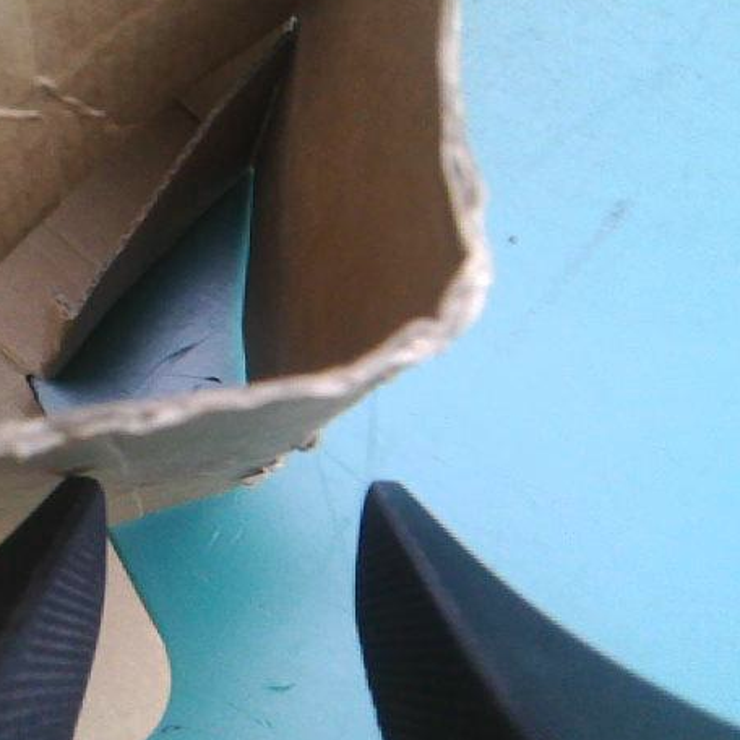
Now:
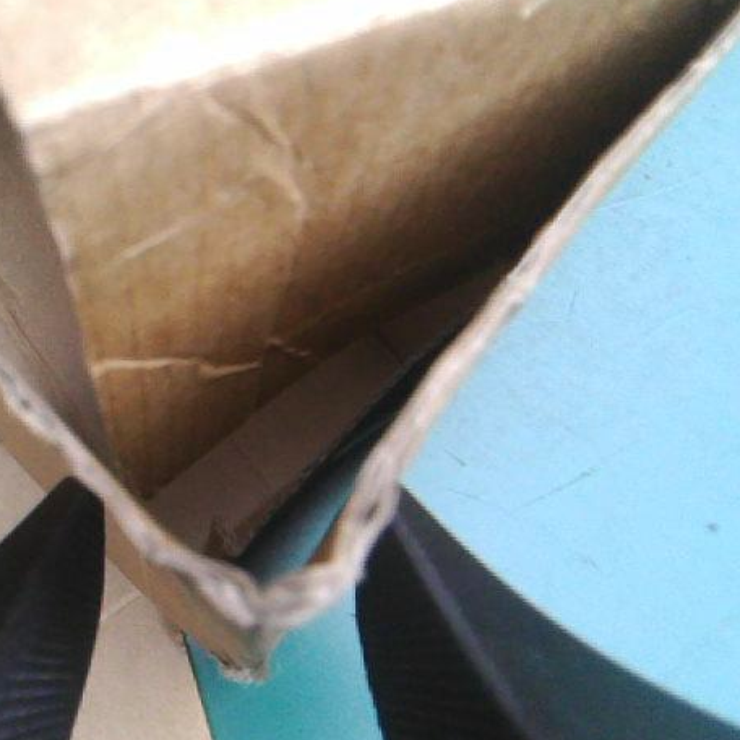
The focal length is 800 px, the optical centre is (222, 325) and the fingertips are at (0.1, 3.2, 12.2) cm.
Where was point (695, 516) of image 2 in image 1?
[498, 235]
